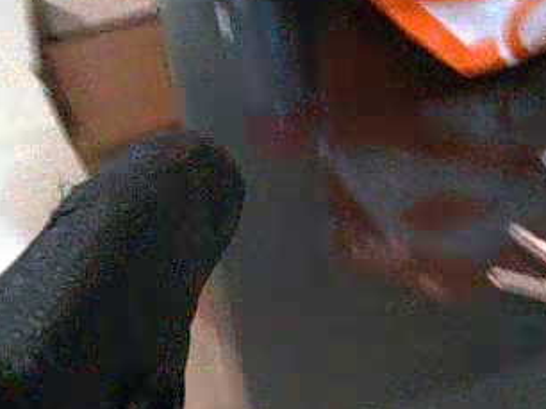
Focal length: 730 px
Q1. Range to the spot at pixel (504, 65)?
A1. 39.7cm

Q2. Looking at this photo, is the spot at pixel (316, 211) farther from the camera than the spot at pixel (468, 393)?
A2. yes

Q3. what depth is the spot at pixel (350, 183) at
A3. 36.5cm

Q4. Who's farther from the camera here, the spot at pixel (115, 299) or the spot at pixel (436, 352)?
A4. the spot at pixel (436, 352)

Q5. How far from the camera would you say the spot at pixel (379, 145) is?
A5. 37.7cm

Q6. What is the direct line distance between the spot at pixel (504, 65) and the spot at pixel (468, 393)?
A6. 19.3cm

